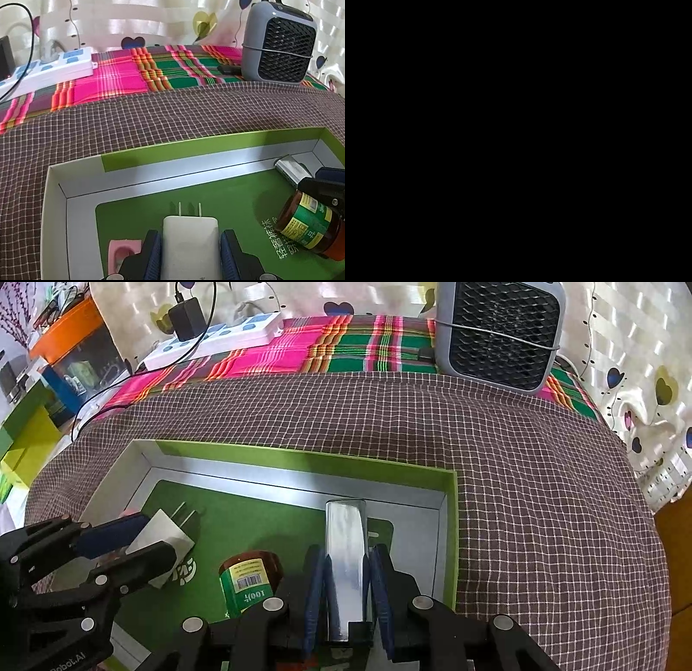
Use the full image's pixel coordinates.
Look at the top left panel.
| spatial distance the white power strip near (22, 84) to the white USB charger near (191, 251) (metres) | 0.320 |
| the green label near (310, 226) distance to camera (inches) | 4.3 |
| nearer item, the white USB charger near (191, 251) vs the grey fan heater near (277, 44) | white USB charger |
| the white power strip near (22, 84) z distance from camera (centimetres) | 27.1 |
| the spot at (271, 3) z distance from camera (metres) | 0.242 |
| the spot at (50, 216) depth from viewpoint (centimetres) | 10.9 |
